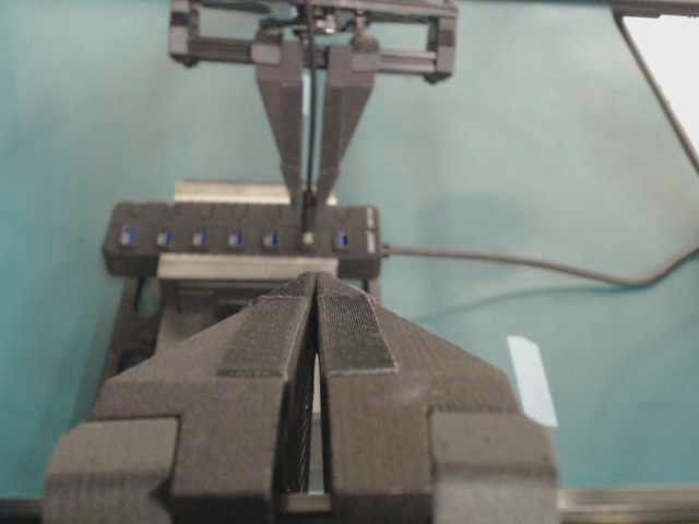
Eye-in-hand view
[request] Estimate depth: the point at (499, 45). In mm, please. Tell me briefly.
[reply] Roughly 558 mm from the viewpoint.
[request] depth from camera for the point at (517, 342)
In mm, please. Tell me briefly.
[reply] Somewhere near 366 mm.
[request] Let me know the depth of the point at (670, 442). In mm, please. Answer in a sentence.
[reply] Its depth is about 332 mm.
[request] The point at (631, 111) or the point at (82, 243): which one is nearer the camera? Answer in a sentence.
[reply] The point at (82, 243) sits closer.
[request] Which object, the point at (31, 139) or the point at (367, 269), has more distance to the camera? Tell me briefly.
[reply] the point at (31, 139)
